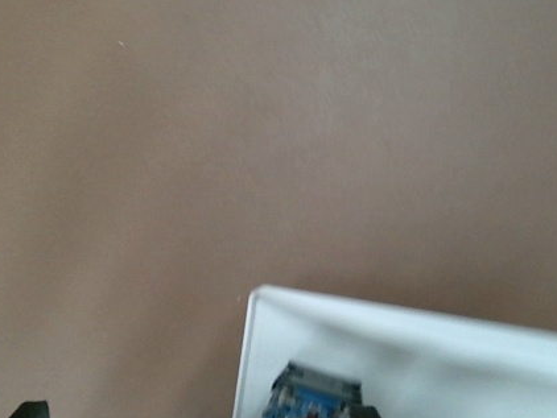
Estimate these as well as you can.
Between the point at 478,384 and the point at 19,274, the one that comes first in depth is the point at 478,384.
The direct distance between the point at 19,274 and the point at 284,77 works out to 20.8cm.
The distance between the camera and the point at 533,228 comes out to 27.8cm.
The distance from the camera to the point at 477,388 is 26.2cm.
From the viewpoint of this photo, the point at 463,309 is 28.3cm away.
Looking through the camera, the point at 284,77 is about 29.3cm away.
